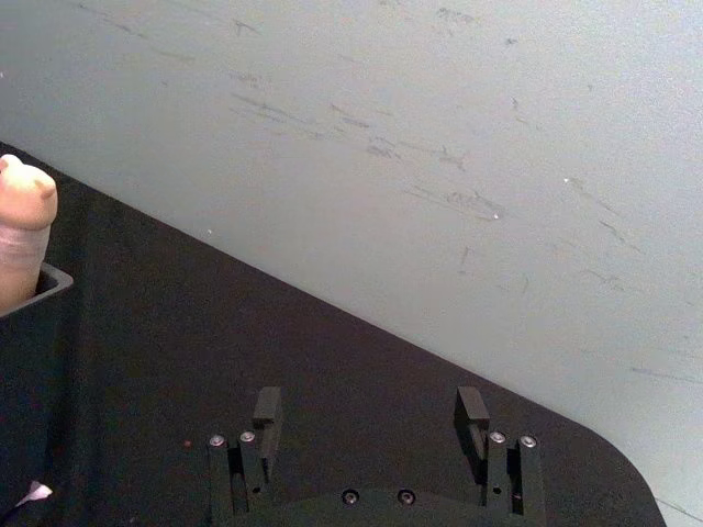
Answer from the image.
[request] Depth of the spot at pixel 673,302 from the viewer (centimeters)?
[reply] 37.0
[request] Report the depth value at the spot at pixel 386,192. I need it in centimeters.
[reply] 40.4
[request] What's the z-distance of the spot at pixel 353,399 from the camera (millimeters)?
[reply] 357
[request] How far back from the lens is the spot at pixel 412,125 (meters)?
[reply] 0.376
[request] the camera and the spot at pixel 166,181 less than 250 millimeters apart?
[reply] Nope.
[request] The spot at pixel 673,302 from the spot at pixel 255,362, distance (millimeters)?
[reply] 360
